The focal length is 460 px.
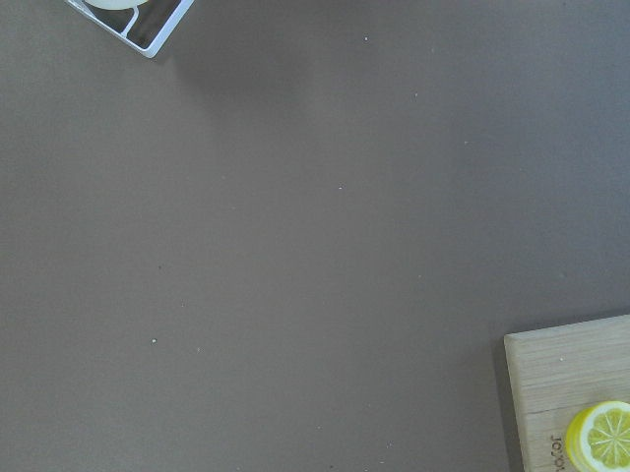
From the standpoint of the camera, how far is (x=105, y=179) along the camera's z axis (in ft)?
1.28

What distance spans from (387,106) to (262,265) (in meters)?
0.18

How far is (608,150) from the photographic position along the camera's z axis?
40.7cm

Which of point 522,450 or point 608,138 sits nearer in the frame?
point 522,450

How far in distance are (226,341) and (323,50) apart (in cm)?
26.6

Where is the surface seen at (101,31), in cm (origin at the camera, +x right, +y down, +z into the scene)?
(-18.6, -18.0, 39.8)

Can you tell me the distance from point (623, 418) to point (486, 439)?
0.345 feet

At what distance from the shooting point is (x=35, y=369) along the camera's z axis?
382 millimetres

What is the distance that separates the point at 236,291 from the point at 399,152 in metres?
0.18

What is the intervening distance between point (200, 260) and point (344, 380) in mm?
159

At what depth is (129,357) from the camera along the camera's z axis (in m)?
0.39

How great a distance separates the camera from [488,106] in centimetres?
40.5

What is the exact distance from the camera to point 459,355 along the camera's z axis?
0.39m

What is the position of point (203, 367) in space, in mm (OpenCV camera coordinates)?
(-95, 109, 386)

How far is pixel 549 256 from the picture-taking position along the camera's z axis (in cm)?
40.0

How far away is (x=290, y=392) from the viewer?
0.39 m

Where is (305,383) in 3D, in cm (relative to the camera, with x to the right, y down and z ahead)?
(-0.8, 12.3, 38.8)

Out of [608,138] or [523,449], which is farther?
[608,138]

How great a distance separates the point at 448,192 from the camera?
0.40 metres

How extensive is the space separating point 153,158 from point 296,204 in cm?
12.9
